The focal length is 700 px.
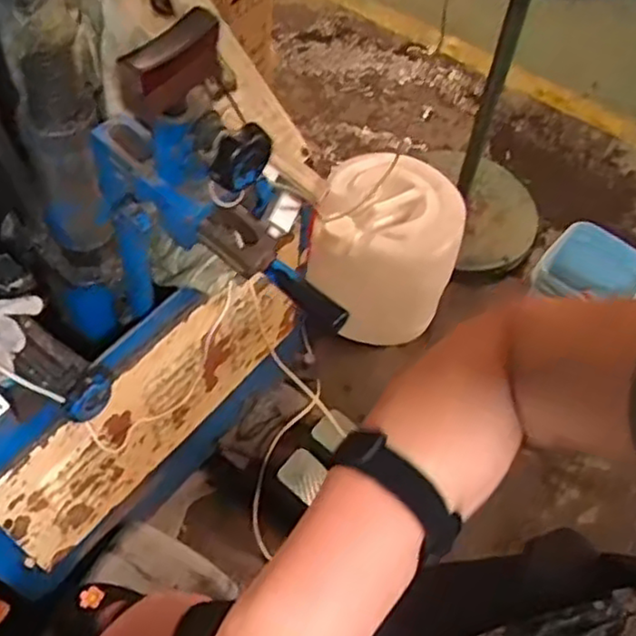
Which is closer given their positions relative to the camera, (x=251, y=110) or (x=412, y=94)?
(x=251, y=110)

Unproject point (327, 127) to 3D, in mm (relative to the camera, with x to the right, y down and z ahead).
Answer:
(31, -585, 2145)

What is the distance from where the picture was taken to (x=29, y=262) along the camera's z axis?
953 millimetres

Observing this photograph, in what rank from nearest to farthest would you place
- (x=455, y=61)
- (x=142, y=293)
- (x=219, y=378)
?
(x=142, y=293), (x=219, y=378), (x=455, y=61)

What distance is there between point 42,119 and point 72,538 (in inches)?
25.09

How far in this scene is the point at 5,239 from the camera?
47.79 inches

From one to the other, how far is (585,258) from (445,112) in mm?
869

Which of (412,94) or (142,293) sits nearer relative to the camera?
(142,293)

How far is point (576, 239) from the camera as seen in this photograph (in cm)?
162.6

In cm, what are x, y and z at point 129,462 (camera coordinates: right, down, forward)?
(-28.8, 22.0, 107.2)

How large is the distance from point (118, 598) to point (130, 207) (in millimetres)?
691

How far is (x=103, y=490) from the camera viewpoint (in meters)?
1.04

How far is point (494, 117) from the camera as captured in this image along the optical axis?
2.22m

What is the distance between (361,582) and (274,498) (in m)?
1.11

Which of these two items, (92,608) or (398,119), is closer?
(92,608)

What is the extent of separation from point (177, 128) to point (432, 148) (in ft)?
5.64

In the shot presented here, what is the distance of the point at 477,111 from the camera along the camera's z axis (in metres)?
2.31

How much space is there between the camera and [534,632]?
1.618 feet

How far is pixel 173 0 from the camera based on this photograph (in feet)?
2.81

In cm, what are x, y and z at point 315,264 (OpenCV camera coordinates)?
(-0.5, -10.7, 140.4)

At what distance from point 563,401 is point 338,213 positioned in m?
1.06

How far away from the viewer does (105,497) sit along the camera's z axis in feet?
3.47

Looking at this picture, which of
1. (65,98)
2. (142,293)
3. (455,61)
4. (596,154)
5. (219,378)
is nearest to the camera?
(65,98)
